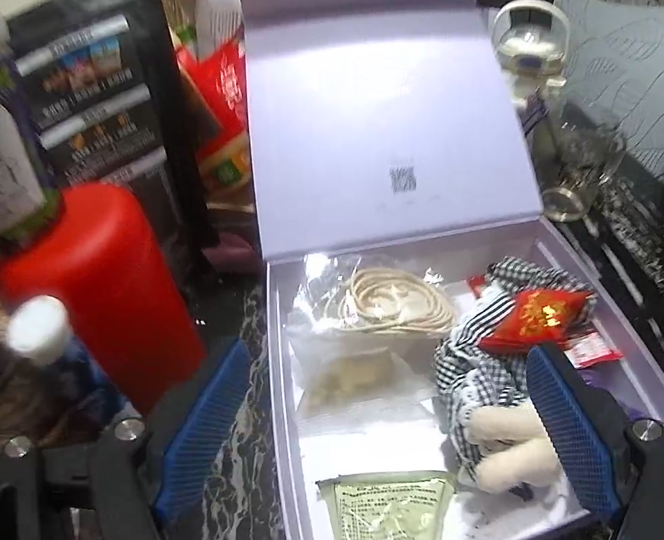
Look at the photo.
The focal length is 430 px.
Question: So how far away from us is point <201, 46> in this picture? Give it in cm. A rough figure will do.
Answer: 47 centimeters

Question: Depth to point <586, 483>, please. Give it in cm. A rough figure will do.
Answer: 7 centimeters

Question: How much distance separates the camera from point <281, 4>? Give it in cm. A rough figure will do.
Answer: 32 centimeters

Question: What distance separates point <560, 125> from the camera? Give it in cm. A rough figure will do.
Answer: 34 centimeters

